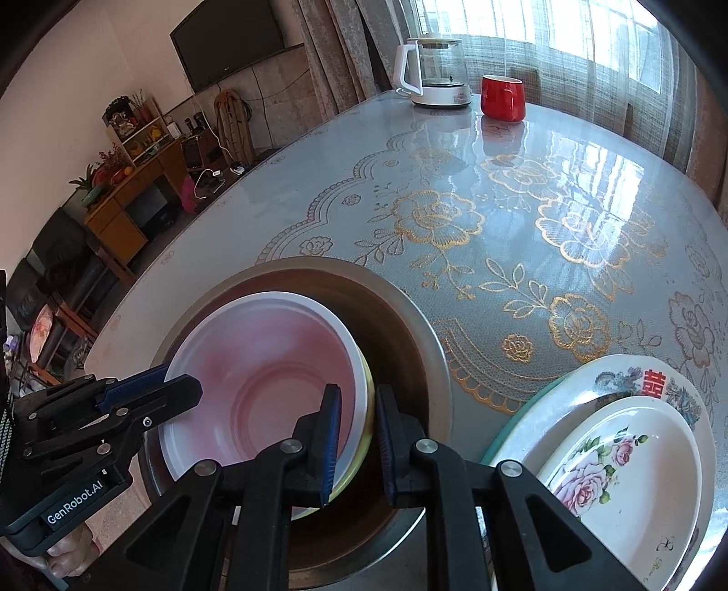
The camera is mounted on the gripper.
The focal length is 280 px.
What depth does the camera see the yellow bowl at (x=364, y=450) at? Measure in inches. 3.8in
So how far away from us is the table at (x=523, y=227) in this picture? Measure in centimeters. 21.5cm
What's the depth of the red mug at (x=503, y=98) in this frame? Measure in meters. 0.329m
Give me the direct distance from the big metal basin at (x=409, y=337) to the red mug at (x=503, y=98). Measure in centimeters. 50.3cm
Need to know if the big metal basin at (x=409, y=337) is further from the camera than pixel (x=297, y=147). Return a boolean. false
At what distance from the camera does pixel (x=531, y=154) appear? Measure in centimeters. 29.2cm
